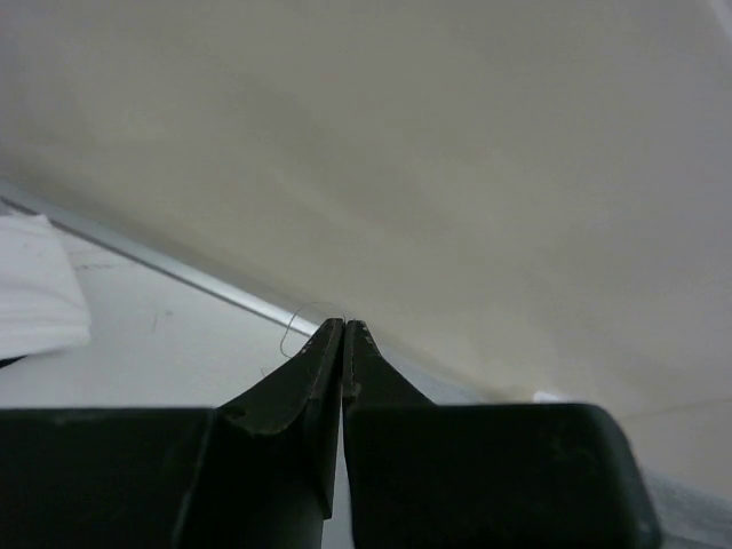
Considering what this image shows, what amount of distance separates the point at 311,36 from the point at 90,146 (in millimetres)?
258

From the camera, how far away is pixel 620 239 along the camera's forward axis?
465 millimetres

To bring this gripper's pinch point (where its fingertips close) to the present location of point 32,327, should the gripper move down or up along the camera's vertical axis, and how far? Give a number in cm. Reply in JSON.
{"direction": "down", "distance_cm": 2.6}

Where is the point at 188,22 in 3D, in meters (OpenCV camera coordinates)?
(-0.125, -0.191, 0.327)

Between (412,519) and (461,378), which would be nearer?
(412,519)

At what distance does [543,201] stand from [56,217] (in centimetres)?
53.1

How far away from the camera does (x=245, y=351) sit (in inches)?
22.98

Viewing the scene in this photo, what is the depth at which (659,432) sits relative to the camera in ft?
2.68

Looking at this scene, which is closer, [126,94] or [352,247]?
[126,94]

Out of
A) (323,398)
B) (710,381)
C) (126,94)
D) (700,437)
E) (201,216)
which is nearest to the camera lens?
(323,398)

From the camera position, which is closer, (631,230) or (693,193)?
(693,193)

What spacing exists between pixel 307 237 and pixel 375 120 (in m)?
0.17

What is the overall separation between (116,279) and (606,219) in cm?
54.0

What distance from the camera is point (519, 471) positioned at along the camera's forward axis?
0.102ft

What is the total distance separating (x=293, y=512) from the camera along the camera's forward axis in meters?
0.06

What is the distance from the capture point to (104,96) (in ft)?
1.27

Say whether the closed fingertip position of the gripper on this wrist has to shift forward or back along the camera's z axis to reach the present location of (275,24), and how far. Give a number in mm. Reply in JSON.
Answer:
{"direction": "forward", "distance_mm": 172}

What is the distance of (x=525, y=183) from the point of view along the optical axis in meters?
0.42

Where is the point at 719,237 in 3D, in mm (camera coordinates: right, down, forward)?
(370, -45, 450)

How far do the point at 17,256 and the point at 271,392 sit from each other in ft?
1.45

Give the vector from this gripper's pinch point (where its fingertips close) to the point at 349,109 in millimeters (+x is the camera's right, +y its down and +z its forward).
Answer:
(-2, -160, 222)

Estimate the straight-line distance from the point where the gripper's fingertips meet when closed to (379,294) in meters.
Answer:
0.44

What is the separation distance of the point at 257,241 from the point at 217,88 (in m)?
0.20

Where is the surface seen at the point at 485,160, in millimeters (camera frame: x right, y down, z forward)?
(115, -108, 400)

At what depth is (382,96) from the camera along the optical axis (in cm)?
36.0

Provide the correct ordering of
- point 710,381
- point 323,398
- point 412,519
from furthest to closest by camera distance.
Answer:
1. point 710,381
2. point 323,398
3. point 412,519

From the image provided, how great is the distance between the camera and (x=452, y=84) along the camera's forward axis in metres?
0.34
